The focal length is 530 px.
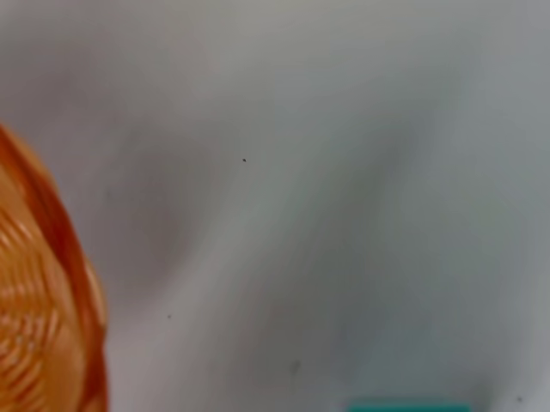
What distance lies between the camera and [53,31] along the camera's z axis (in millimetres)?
278

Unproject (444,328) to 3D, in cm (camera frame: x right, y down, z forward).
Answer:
(8.3, 5.8, 24.3)

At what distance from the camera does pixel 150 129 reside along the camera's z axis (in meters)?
0.27

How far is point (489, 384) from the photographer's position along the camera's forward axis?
23.8cm

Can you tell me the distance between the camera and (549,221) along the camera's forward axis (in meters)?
0.24

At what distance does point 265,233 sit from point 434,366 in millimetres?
97

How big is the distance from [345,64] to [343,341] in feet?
0.43

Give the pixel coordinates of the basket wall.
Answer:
(51,293)

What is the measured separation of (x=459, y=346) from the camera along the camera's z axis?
0.24 meters

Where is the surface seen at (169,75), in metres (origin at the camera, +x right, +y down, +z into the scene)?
(-0.046, -0.063, 0.271)

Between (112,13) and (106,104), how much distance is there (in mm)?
48

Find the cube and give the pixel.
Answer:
(408, 405)

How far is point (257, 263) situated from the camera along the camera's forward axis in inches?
10.03

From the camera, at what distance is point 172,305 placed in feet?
0.84

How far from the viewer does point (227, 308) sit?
0.834 ft

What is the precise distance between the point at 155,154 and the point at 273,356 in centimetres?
11.3
